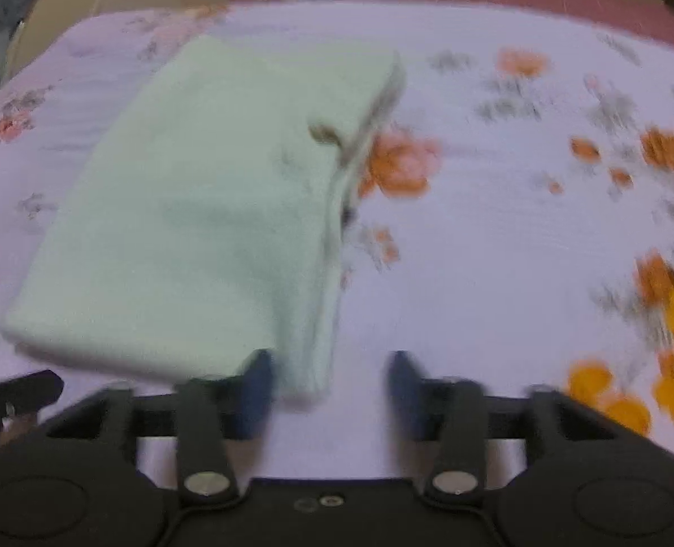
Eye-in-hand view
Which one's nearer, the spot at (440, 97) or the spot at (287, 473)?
The spot at (287, 473).
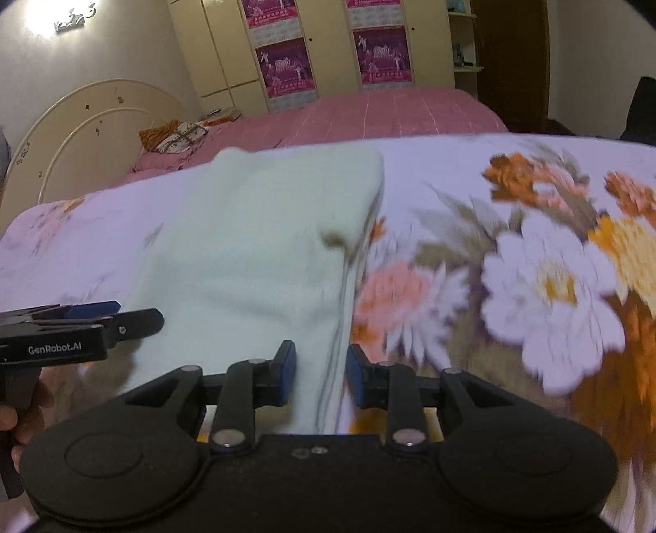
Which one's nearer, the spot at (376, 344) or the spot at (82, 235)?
The spot at (376, 344).
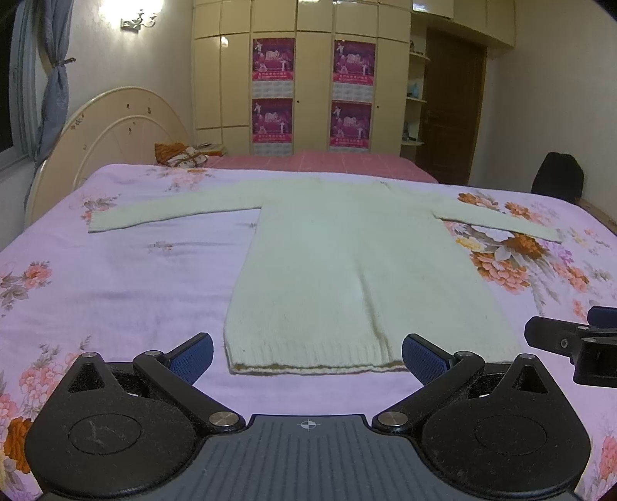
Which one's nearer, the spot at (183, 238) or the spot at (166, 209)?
The spot at (183, 238).
